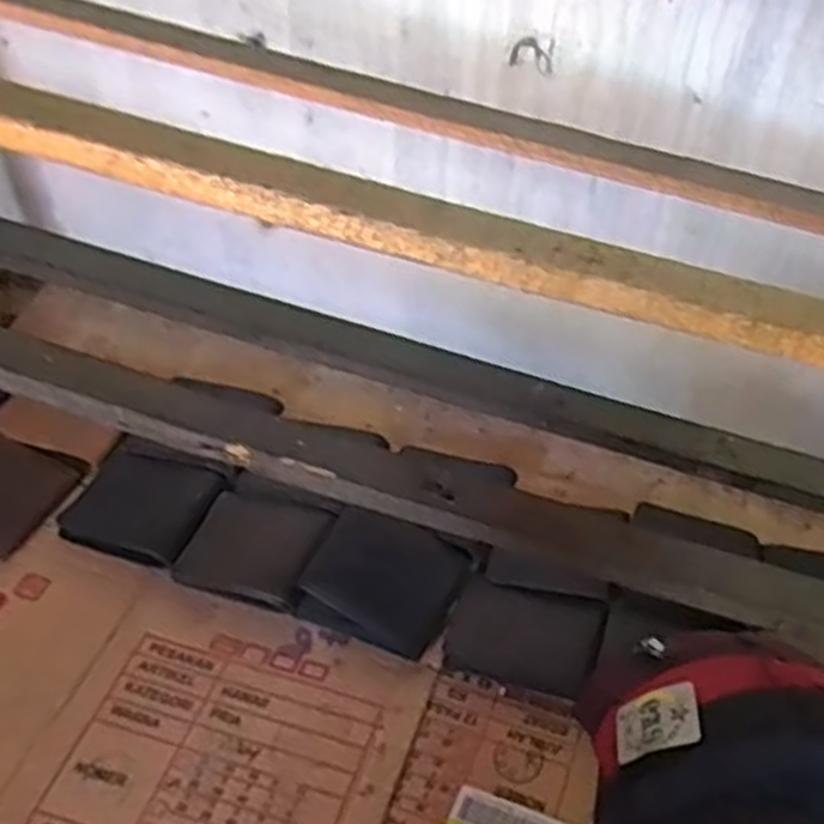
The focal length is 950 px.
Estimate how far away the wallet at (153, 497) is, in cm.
80.2
